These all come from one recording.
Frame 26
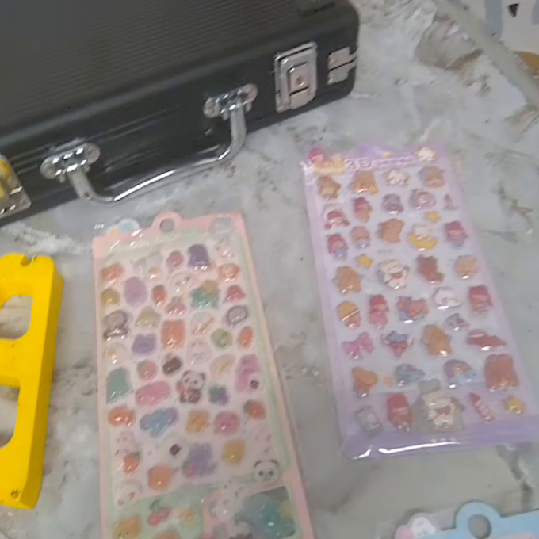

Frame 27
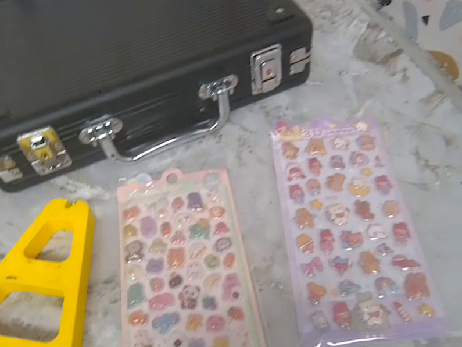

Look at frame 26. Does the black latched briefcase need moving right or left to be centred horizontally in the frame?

right

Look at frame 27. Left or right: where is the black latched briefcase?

left

